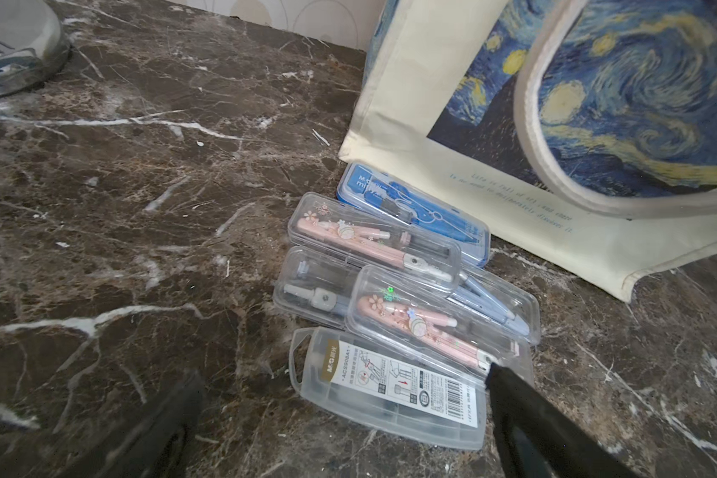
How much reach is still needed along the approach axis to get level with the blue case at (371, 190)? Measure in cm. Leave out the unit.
19.3
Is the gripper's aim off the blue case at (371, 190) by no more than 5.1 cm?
yes
